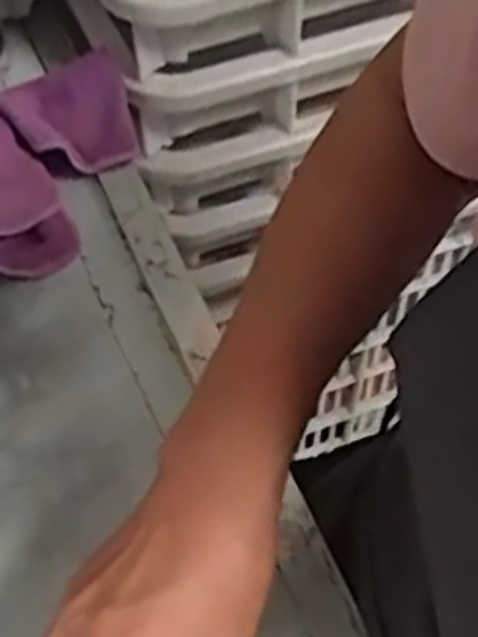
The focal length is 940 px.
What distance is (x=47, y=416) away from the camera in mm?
484

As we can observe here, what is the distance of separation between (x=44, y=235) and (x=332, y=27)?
0.791 feet

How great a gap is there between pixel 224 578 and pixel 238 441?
0.05 meters

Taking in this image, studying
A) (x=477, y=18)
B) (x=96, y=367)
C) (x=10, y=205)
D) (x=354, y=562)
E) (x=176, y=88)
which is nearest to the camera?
(x=477, y=18)

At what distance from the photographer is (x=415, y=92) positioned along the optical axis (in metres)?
0.39

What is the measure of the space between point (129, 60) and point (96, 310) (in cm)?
18.8

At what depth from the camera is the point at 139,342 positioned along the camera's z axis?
0.52 metres

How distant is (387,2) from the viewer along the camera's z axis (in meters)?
0.67

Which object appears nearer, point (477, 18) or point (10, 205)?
point (477, 18)

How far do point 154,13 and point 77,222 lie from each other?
5.00 inches

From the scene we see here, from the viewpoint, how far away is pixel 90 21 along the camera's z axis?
2.306 feet

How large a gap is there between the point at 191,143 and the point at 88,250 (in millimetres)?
171

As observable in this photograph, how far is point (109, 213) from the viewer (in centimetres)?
57.3

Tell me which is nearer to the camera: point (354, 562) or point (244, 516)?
point (244, 516)

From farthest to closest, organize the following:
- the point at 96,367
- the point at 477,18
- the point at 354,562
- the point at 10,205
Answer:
the point at 10,205, the point at 96,367, the point at 354,562, the point at 477,18

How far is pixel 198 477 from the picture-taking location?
0.35 meters

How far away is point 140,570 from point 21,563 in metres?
0.12

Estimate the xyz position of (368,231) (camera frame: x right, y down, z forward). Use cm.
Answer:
(5.3, -3.4, 39.5)

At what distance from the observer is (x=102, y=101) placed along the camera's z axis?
604 millimetres

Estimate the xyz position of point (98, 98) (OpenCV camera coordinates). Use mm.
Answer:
(-87, -133, 604)

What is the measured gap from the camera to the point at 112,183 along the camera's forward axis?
587mm

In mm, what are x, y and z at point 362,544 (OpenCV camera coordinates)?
(60, 110, 447)

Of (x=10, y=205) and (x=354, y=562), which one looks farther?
(x=10, y=205)
